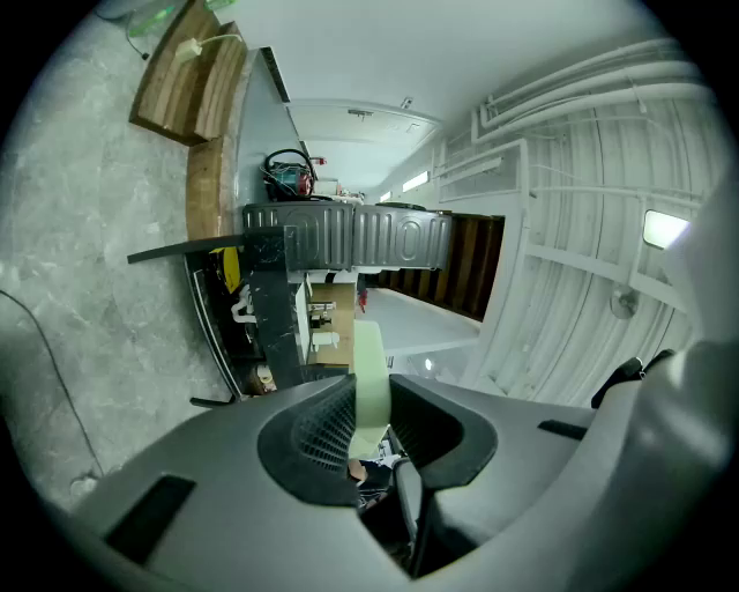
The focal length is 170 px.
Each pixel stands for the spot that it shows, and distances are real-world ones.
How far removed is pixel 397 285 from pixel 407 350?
1.477 meters

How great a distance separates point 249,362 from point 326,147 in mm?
3803

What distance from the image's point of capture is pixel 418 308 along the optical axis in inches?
107.63

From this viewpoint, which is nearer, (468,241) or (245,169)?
(245,169)

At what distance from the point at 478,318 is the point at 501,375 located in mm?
826

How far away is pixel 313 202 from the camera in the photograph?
1196 mm

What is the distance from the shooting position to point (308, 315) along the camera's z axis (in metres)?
1.137

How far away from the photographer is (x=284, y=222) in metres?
1.201

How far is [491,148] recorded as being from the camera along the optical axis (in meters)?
1.469

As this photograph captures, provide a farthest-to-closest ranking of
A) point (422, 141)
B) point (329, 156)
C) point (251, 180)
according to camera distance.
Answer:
point (329, 156)
point (422, 141)
point (251, 180)

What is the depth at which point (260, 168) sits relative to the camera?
1.306 m

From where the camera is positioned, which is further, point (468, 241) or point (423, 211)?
point (468, 241)

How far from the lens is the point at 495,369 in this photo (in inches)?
75.26

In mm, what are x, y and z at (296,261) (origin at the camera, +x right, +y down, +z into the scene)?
(-337, -137, 748)

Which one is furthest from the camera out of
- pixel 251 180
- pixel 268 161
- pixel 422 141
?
pixel 422 141

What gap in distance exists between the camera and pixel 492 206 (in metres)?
1.645

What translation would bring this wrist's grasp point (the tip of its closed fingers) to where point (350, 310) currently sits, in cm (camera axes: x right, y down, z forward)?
(-15.4, 8.0, 113.9)

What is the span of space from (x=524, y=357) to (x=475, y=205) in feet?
6.363

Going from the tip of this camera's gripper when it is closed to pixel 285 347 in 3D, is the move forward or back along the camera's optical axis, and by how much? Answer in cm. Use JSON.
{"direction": "forward", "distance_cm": 58.8}

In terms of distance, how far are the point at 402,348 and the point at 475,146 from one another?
8.976 ft

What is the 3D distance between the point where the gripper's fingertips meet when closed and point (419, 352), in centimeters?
192.2

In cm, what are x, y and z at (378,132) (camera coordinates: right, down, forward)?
(12.5, -265.4, 229.5)

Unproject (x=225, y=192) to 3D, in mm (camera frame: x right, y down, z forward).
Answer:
(-971, -668, 873)

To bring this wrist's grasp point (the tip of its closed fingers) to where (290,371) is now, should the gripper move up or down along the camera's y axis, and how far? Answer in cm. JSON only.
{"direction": "down", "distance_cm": 33.0}

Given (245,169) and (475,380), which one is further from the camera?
(475,380)

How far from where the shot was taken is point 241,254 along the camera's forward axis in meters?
1.004

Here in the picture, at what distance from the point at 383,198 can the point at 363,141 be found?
243.3 centimetres
